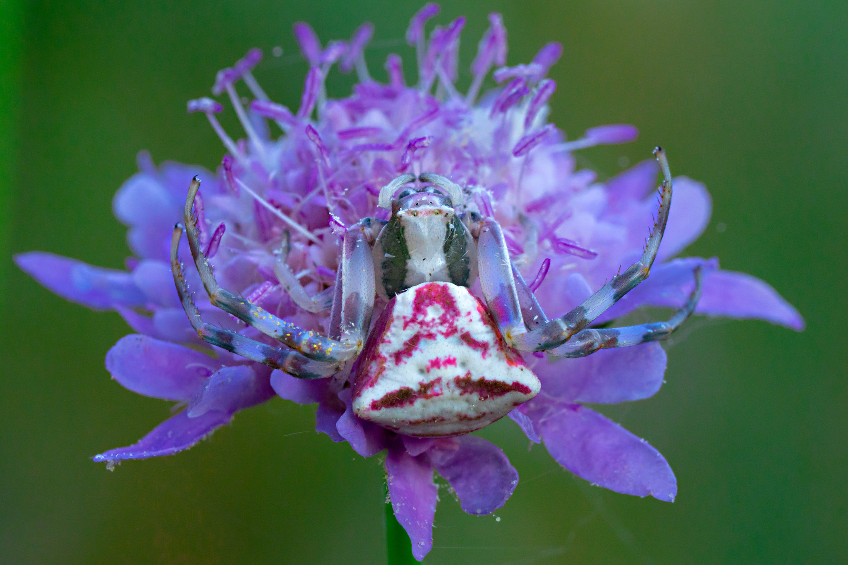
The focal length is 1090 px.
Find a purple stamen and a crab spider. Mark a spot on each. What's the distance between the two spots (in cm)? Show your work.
Purple stamen: pixel (488, 53), depth ≈ 4.1 cm
Crab spider: pixel (426, 313), depth ≈ 2.9 cm
Difference in the image plane ≈ 1.0 cm
Depth difference = 4.1 − 2.9 = 1.2 cm
Total distance = √(difference in the image plane² + depth difference²) = √(1.0² + 1.2²) = 1.6 cm
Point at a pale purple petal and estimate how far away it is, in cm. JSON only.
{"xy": [607, 453], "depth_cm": 3.2}
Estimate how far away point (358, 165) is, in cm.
3.6
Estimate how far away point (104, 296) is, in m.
0.040
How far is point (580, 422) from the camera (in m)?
0.033
